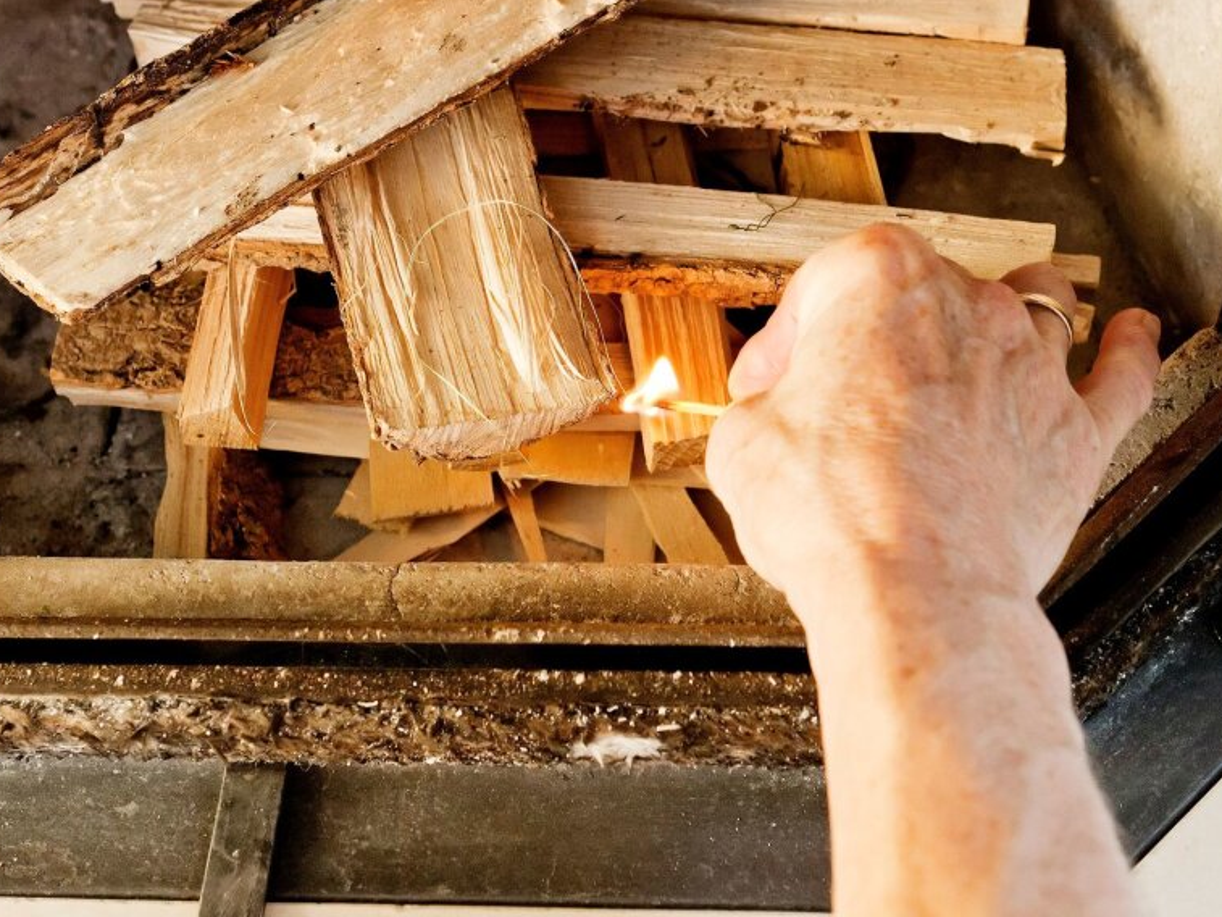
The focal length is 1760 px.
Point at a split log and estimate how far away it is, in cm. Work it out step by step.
Location: (606, 249)
Edges: (57, 344), (1085, 257)
Apparent span = √((1085 − 57)² + (344 − 257)²) = 1032 px
Actual span ≈ 28.5 cm
Depth = focal length × actual span ÷ apparent span = 1760 × 28.5 ÷ 1032 = 48.6 cm
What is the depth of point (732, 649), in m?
0.424
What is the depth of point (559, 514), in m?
0.555
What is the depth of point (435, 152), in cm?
47.3
